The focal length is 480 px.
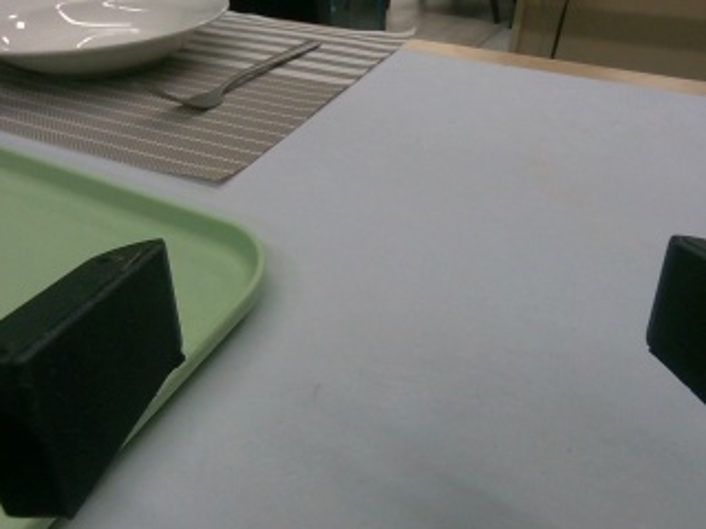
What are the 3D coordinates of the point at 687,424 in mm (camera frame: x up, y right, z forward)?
(-49, 103, 141)

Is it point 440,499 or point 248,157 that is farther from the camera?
point 248,157

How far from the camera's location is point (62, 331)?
62 millimetres

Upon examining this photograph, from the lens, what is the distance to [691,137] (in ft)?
0.931

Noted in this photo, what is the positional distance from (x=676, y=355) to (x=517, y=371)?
78 millimetres

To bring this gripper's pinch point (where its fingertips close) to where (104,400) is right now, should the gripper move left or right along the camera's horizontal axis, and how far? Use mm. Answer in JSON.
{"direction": "left", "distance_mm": 50}

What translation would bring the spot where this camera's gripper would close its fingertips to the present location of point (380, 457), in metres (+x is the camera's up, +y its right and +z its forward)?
(-0.050, -0.007, 0.028)

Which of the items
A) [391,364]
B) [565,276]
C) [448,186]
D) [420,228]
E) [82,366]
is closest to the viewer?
[82,366]

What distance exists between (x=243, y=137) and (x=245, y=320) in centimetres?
14.9

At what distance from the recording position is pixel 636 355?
0.529 ft

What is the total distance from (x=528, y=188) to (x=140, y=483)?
0.211 metres

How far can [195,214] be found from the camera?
0.689ft

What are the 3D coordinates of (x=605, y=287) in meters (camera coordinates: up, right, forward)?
(-0.009, 0.102, 0.187)

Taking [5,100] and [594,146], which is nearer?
[594,146]

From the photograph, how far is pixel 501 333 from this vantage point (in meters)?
0.172

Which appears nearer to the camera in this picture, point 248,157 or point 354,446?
point 354,446

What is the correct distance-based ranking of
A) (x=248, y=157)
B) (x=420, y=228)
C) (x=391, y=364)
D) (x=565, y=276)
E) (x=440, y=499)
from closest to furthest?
(x=440, y=499)
(x=391, y=364)
(x=565, y=276)
(x=420, y=228)
(x=248, y=157)

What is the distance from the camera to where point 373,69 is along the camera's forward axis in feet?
1.248

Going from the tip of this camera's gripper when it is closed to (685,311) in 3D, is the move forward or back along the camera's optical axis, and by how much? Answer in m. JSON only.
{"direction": "back", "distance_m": 0.030}

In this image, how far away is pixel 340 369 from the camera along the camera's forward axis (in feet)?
0.538

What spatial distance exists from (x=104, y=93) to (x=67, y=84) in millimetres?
37

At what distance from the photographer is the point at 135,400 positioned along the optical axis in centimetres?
7.7

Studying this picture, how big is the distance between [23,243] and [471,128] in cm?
24.4

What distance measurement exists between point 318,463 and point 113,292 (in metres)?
0.089

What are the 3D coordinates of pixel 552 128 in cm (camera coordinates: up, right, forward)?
(8.6, 12.6, 29.5)

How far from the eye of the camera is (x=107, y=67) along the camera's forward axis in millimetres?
342

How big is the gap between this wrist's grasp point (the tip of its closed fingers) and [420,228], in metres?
0.114
